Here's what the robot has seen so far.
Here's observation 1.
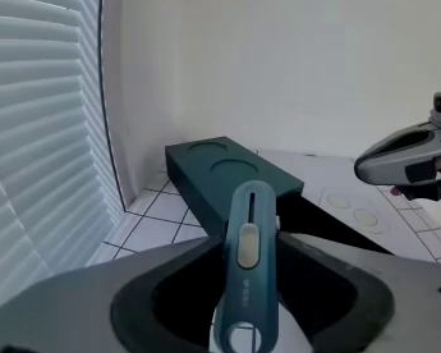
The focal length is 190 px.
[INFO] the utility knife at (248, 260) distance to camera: 98 millimeters
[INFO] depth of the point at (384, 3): 276 millimeters
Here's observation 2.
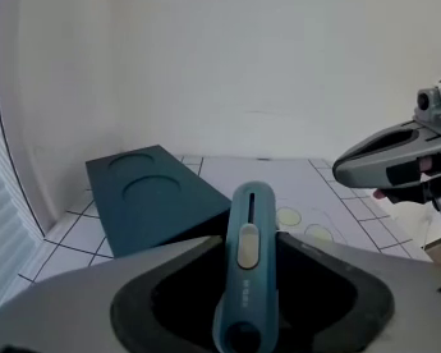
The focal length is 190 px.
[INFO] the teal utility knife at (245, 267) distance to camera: 97 millimeters
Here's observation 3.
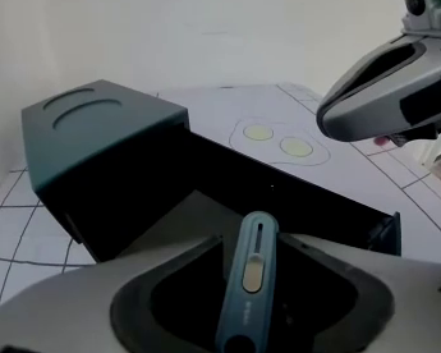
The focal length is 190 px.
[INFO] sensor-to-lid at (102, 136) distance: 150 millimeters
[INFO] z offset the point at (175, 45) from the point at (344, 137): 247 millimeters
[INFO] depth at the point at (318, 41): 375 millimeters
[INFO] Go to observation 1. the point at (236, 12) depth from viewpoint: 376 millimeters
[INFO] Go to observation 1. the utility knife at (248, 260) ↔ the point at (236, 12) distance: 532 millimeters
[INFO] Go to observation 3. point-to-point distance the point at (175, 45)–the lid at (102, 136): 312 millimeters
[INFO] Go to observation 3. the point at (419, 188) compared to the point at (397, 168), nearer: the point at (419, 188)
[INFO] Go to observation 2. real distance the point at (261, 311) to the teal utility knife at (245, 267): 23 millimeters
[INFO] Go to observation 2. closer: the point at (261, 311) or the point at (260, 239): the point at (261, 311)
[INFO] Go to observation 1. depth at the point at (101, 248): 248 millimeters
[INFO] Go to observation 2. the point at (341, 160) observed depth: 163 millimeters
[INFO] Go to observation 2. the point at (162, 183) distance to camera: 281 millimeters
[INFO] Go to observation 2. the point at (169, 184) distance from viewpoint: 280 millimeters
